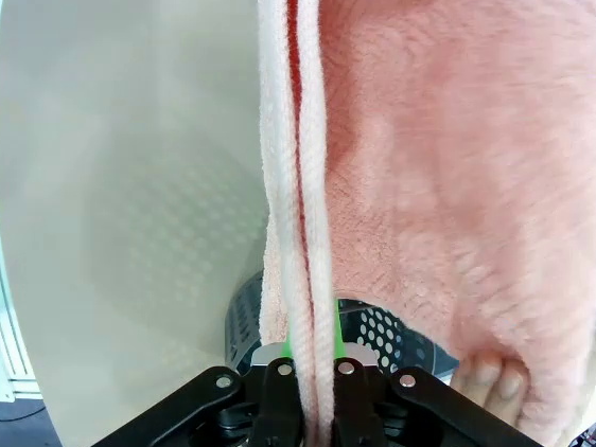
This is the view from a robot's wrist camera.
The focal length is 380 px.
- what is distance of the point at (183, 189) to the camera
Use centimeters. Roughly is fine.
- 48 cm
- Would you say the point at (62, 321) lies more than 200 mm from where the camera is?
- Yep
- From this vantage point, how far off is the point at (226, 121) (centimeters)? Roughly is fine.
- 48 cm
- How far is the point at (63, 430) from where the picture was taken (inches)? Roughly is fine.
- 19 in
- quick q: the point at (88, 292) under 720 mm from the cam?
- Yep
